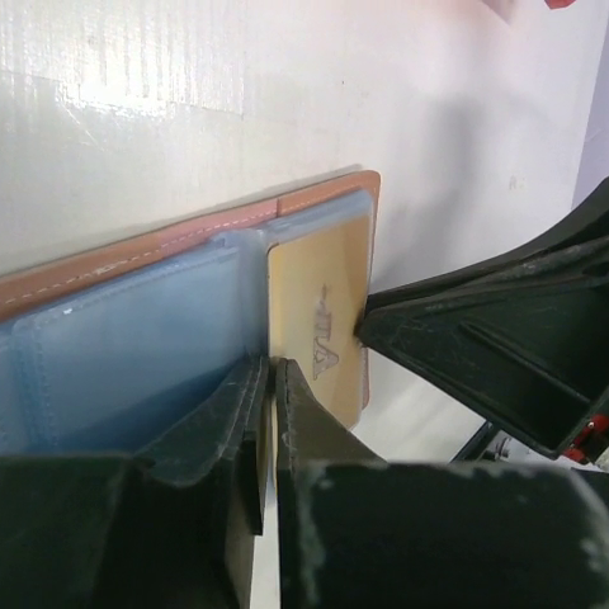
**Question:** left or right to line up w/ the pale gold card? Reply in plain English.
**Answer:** Going by the photo, right.

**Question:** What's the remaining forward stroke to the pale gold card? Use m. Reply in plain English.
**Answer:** 0.027 metres along the approach axis.

